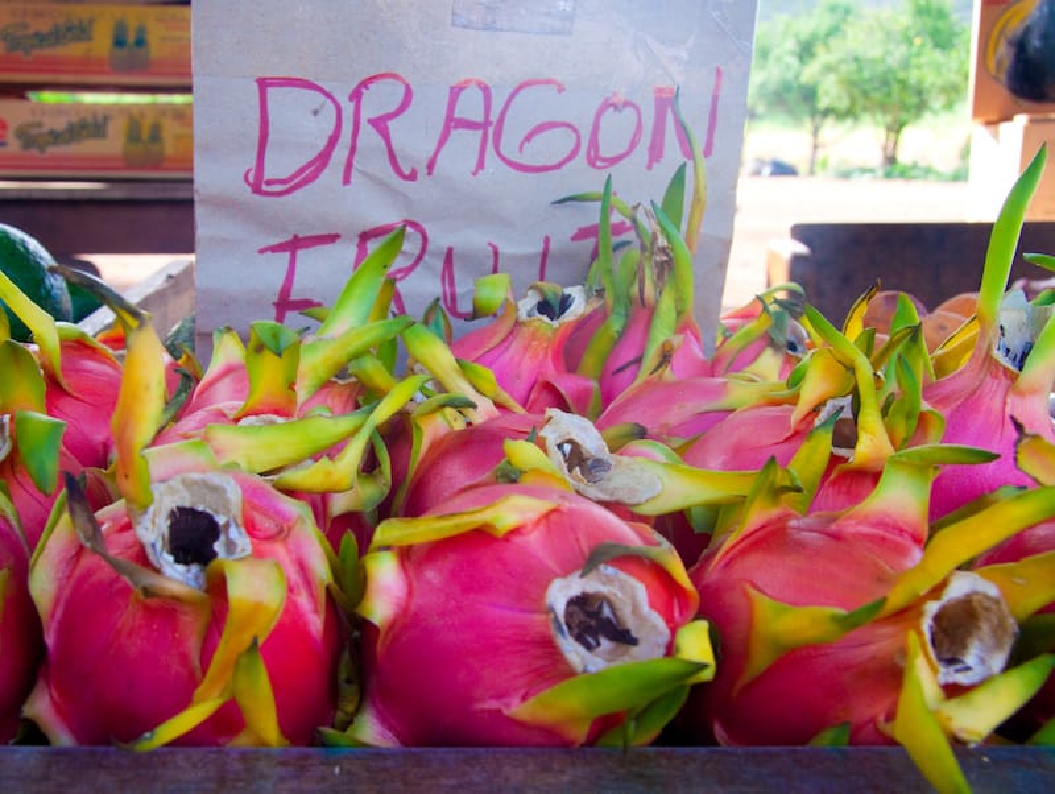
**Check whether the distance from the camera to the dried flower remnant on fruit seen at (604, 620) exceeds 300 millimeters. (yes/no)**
yes

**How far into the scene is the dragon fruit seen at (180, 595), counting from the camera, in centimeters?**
approx. 43.7 centimeters

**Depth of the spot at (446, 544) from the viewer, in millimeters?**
approx. 469 millimeters

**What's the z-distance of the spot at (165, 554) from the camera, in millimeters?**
approx. 443 millimeters

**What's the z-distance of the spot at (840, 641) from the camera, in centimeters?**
approx. 45.3 centimeters

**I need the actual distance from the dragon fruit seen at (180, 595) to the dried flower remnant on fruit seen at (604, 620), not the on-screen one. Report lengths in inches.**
approx. 4.8 inches

